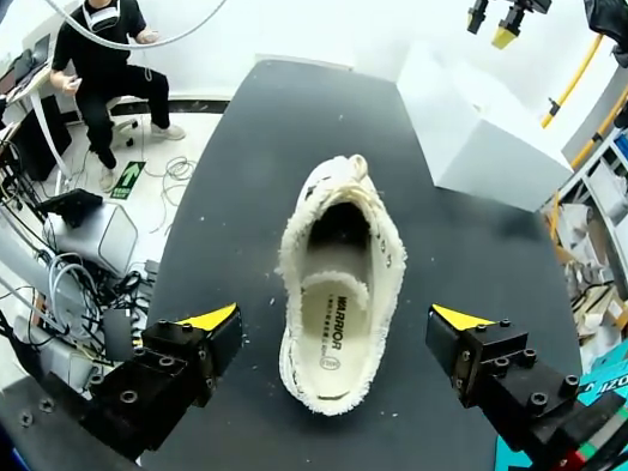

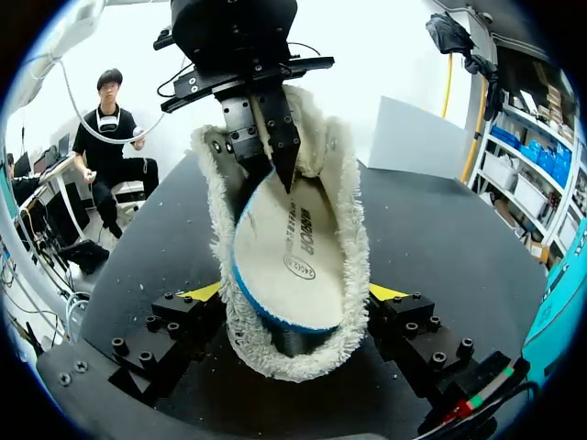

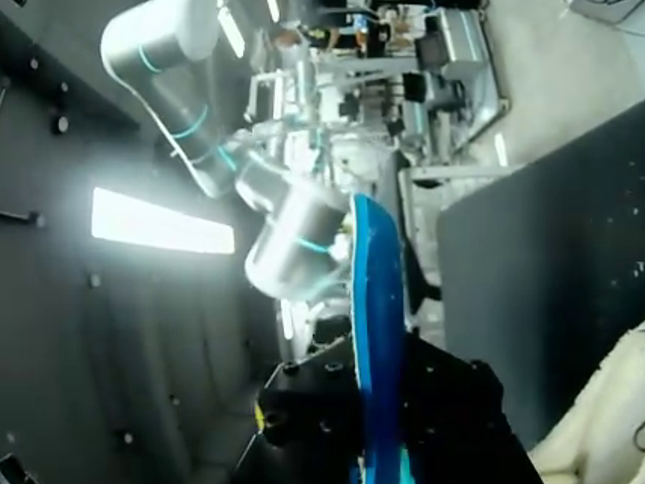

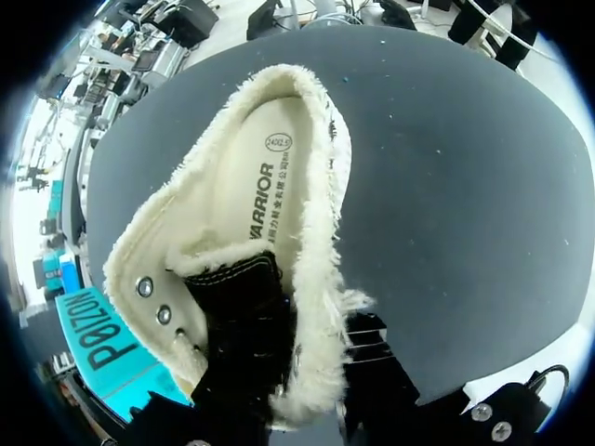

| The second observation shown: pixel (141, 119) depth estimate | 107.6 centimeters. |
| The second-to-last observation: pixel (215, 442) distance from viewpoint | 352.6 centimeters. |
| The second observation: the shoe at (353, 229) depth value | 9.3 centimeters. |
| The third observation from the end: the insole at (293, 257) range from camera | 9.5 centimeters. |
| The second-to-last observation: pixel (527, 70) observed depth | 114.4 centimeters. |
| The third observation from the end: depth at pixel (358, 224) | 9.3 centimeters. |
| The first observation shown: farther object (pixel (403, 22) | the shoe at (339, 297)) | Pixel (403, 22). |
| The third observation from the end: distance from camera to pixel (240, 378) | 7.5 centimeters. |
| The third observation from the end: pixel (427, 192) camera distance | 28.2 centimeters. |
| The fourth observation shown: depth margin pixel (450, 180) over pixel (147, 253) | 4.0 centimeters. |
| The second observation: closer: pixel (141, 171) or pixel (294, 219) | Pixel (294, 219). |
